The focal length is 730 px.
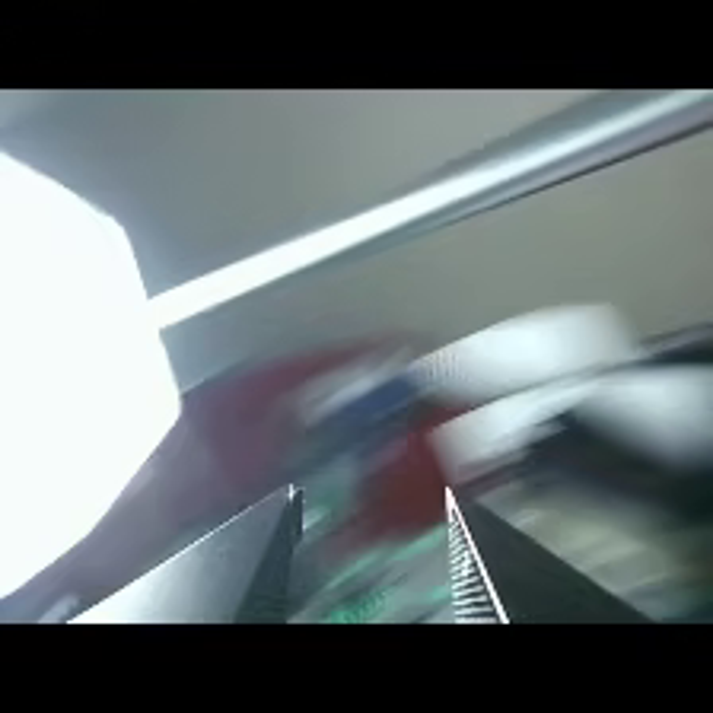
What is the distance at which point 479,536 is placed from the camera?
0.135 metres

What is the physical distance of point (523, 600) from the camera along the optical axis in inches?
4.36

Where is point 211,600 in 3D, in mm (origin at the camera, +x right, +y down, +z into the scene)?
(-15, 31, 110)

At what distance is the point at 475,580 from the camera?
0.135m

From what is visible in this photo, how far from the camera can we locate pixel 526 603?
110 mm

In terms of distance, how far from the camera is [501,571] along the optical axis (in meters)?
0.121

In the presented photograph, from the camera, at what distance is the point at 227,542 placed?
0.435 feet

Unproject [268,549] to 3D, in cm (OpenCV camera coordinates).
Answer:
(-0.8, 2.8, 13.6)

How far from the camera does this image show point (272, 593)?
14.2 cm

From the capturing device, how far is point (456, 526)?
0.147m

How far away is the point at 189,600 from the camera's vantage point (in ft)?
0.358
